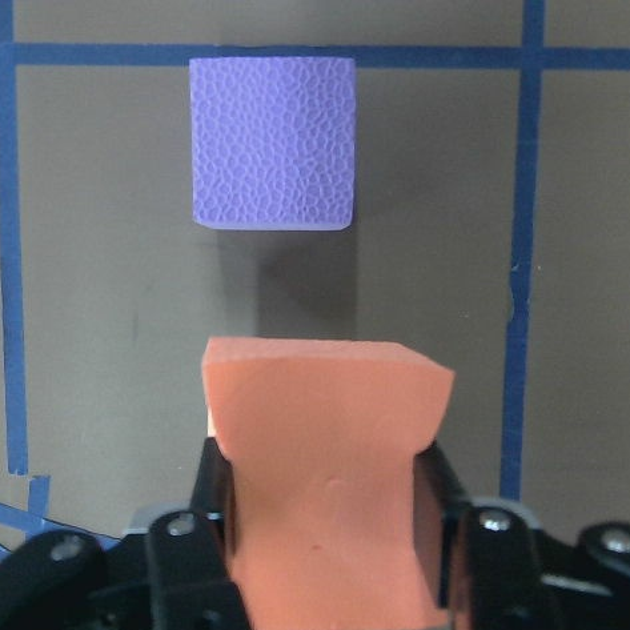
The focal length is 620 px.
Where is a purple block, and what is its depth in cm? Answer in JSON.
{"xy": [272, 143], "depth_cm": 22.0}
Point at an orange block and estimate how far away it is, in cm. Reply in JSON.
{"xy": [328, 428], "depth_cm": 14.2}
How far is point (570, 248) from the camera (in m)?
0.280
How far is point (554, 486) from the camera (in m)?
0.288
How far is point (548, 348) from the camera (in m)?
0.284
